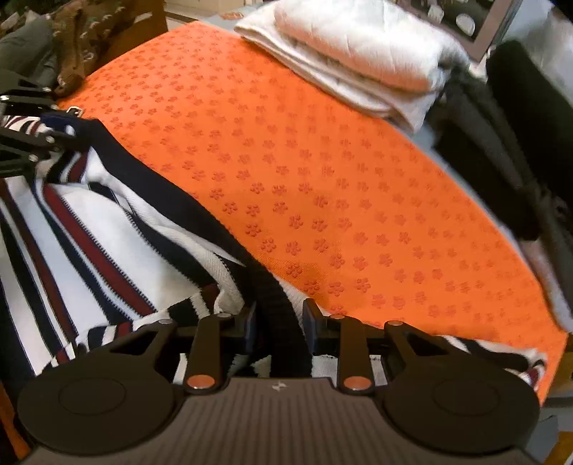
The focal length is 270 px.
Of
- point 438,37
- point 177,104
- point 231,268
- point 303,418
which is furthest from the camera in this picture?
point 177,104

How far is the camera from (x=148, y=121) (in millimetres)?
248

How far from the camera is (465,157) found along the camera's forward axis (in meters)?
0.23

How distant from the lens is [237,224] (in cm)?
21.0

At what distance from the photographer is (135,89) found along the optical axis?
26.8cm

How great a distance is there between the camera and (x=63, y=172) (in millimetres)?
201

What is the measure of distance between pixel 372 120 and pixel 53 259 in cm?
35.9

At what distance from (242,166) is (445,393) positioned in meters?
0.22

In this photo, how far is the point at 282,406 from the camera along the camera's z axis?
0.161 feet

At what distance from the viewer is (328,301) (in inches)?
7.55

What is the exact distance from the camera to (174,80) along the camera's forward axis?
274 millimetres

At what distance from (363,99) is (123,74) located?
332mm

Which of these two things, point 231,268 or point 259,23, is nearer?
point 231,268

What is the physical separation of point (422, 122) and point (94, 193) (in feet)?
1.12

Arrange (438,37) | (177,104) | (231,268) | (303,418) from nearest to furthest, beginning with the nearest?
(303,418) < (231,268) < (438,37) < (177,104)

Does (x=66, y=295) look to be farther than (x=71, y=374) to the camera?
Yes

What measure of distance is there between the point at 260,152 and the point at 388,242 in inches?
5.45

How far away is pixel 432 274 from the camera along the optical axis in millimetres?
204

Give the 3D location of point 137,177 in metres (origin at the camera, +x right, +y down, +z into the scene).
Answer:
(-0.120, -0.053, 0.195)

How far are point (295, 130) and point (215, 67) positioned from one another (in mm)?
156

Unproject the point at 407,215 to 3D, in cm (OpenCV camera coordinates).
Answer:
(11.3, -2.3, 22.2)

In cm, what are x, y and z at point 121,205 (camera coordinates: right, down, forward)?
(-13.2, -3.0, 19.1)

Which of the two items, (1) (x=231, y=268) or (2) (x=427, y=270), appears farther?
(2) (x=427, y=270)
